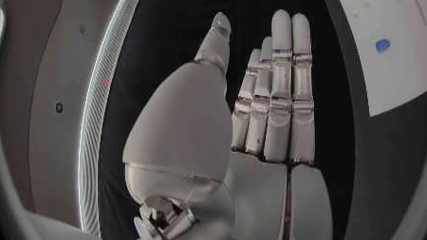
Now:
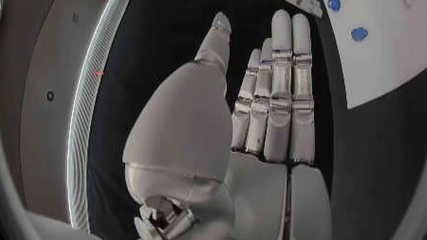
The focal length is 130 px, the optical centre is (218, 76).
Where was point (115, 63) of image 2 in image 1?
[123, 72]
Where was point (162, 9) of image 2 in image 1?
[169, 17]
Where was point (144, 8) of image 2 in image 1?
[151, 15]
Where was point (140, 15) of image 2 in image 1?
[147, 23]
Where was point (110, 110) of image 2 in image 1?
[120, 120]
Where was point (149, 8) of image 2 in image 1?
[156, 15]
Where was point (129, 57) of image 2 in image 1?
[137, 66]
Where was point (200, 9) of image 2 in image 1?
[208, 15]
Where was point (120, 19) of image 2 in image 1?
[126, 28]
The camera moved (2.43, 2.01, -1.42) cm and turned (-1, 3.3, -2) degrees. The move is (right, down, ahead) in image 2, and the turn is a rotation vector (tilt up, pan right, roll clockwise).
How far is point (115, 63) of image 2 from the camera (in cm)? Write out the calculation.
Same point in image 1: (123, 72)
Lens distortion: too large to triangulate
Estimated depth: about 101.8 cm
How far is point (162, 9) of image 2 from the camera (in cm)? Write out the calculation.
Same point in image 1: (169, 17)
Lens distortion: too large to triangulate
Estimated depth: about 104.5 cm
